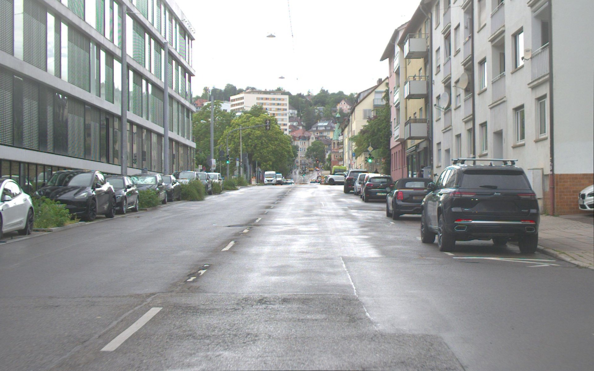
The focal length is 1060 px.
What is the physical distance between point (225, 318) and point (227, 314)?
1.32 feet

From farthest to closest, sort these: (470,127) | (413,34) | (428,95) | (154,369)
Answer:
(413,34), (428,95), (470,127), (154,369)

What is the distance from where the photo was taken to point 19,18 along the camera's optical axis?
140 feet

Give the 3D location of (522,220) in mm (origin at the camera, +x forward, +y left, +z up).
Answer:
(20566, -4403, -748)

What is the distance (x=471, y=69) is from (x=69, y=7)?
19805mm

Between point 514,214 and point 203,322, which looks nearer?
point 203,322

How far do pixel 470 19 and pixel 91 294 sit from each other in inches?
1607

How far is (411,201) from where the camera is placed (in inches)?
1409

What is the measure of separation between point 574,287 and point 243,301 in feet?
17.4

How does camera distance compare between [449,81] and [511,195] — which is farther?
[449,81]

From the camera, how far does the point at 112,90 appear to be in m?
61.0

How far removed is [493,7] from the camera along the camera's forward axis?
46586 mm

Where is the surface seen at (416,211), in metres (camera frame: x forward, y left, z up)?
(35.82, -4.12, -1.02)

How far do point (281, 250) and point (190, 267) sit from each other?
398 cm

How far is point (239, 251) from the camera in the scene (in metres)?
22.0

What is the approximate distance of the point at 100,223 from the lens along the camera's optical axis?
33.3 meters

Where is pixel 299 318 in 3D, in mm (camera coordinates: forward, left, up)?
(11979, -50, -1541)

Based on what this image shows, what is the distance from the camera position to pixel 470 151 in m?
54.7

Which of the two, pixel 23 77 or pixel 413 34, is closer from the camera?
pixel 23 77

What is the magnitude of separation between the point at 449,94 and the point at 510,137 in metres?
19.0

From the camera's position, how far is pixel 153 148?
75709 millimetres

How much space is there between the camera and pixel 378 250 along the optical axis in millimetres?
22485

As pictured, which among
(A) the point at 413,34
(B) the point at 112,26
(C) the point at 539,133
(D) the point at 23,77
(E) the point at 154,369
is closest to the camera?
(E) the point at 154,369
